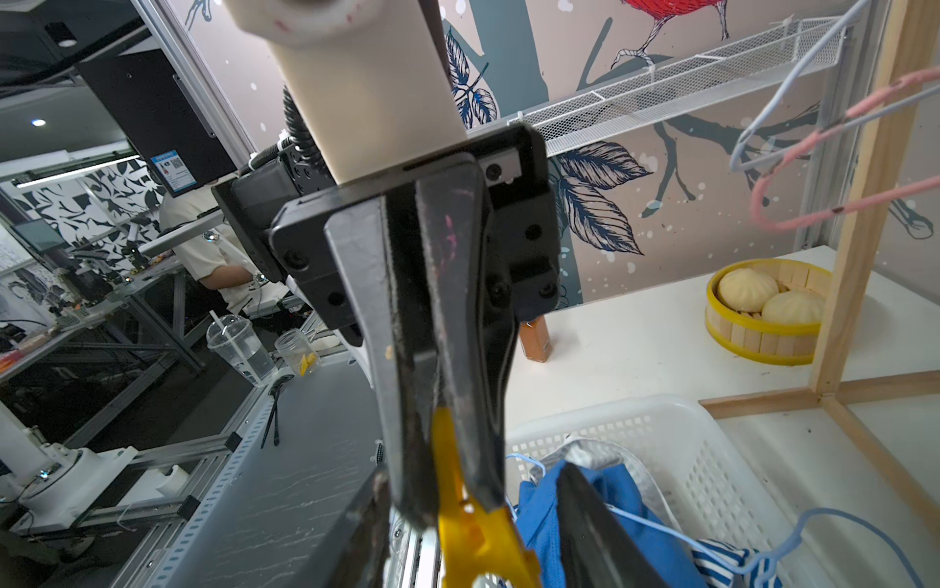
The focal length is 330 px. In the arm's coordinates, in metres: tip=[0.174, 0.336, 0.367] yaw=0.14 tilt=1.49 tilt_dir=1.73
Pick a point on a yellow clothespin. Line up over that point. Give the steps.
Yellow clothespin: pixel (477, 545)
Where the gripper would land: (473, 478)
Offset right in the picture ~ 0.003 m
Offset up in the picture ~ -0.020 m
Picture right, in the arm's axes = (cos(yaw), sin(yaw)) = (cos(0.14), sin(0.14)) = (0.990, 0.140)
Picture up, in the arm's axes = (-sin(yaw), cos(yaw)) = (-0.140, 0.990)
Move = offset right * picture right + offset up * picture up = 0.003 * (0.990, 0.140) + (-0.020) * (-0.140, 0.990) = (0.006, -0.019) m
Target = tip + move = (0.174, 0.336) + (0.006, -0.019) = (0.180, 0.317) m
Length of the move = sqrt(0.006**2 + (-0.019)**2) = 0.01992 m
Lined up before moving (within 0.02 m)? 0.01992 < 0.02, so yes
